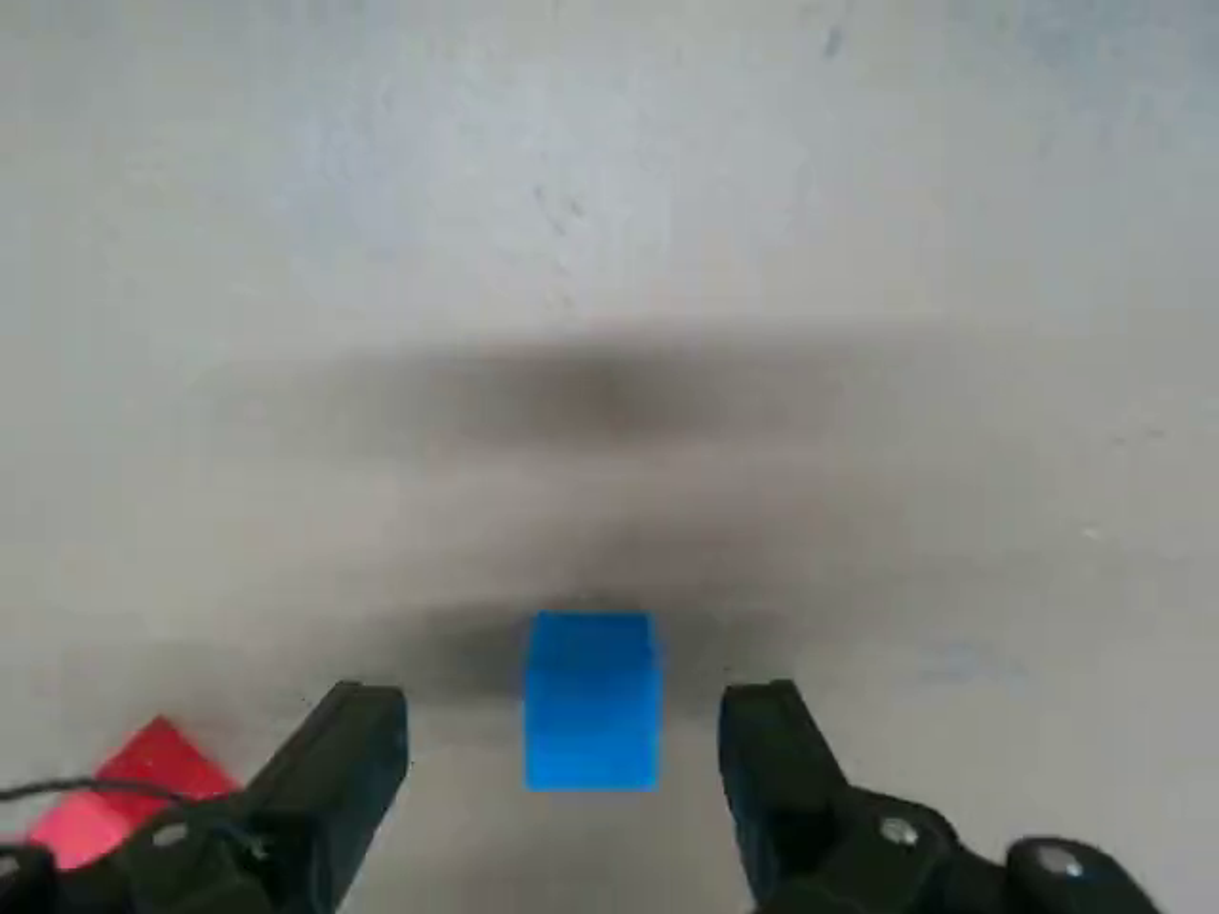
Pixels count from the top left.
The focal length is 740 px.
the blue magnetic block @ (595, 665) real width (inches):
1.4
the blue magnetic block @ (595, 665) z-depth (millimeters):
191
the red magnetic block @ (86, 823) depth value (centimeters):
19.0
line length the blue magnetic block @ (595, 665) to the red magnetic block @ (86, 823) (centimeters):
13.9
